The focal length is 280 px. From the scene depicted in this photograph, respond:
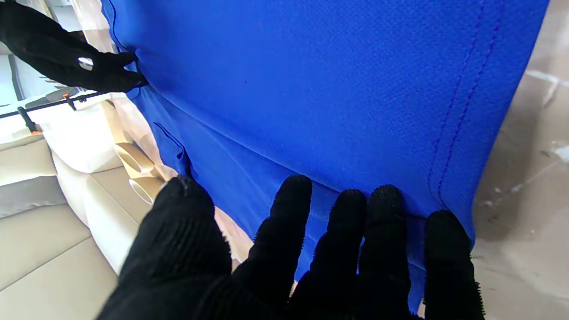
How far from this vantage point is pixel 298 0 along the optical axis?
144 millimetres

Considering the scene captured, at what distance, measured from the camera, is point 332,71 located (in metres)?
0.14

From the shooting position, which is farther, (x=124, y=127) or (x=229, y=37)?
(x=124, y=127)

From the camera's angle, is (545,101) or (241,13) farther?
(241,13)

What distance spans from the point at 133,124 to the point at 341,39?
0.76 meters

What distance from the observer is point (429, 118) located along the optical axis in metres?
0.11

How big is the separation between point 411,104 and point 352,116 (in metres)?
0.03

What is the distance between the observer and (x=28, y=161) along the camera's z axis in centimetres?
72.9

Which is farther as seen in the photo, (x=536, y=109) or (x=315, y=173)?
(x=315, y=173)

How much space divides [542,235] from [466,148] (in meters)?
0.05

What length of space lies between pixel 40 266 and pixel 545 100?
0.67 metres

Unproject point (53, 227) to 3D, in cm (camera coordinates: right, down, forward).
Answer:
(-45.4, 13.3, 55.2)

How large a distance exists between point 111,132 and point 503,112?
3.130ft

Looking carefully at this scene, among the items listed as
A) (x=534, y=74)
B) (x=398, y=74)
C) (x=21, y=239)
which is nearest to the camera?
(x=534, y=74)

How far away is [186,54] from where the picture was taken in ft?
0.91

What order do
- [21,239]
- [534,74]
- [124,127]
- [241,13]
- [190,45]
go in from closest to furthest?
[534,74] < [241,13] < [190,45] < [21,239] < [124,127]

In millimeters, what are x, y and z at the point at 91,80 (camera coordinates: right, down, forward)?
(-267, -110, 394)

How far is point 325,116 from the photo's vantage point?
0.526 ft

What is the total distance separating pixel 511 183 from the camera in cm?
10.8

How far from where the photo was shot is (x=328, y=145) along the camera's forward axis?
0.549 feet

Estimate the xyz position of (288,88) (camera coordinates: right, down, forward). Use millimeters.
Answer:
(3, -45, 175)

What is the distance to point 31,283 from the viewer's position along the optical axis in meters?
0.45

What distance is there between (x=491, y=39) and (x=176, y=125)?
0.38 metres
